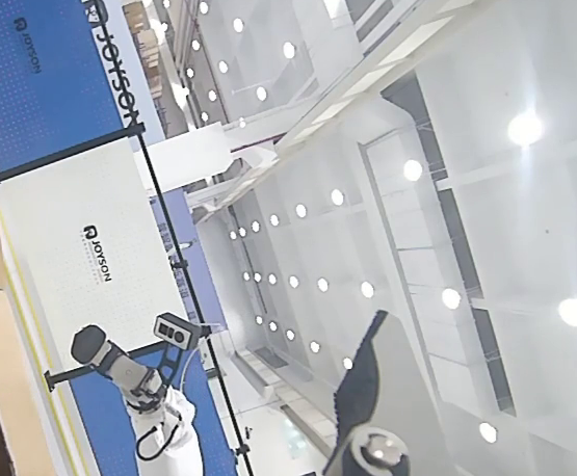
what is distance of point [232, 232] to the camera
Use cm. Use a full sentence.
Point [232, 232] lies at roughly 721 centimeters from the camera.
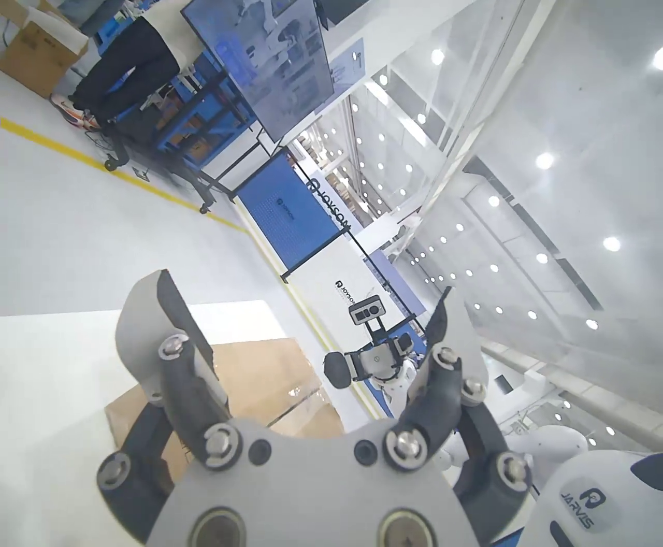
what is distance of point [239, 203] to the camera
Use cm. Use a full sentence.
Point [239, 203] lies at roughly 363 centimeters from the camera.
